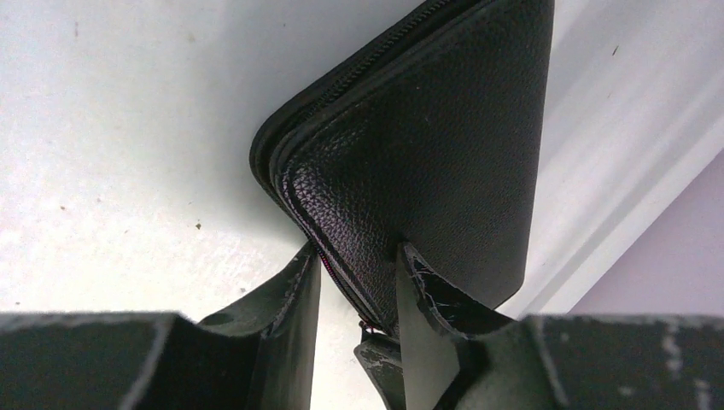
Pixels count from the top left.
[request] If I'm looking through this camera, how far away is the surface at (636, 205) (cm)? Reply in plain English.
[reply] 46.5 cm from the camera.
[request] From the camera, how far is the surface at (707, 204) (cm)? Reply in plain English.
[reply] About 59.9 cm from the camera.
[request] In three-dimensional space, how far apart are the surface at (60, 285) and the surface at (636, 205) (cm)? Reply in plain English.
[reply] Close to 56.6 cm.
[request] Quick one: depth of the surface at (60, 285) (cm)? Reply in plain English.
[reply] Depth: 10.0 cm.
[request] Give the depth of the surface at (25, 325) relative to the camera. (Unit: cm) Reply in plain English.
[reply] Maybe 3.4 cm.
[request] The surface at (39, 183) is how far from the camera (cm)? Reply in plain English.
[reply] Approximately 8.3 cm.
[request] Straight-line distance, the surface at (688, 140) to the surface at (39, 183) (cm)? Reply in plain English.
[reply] My estimate is 56.6 cm.
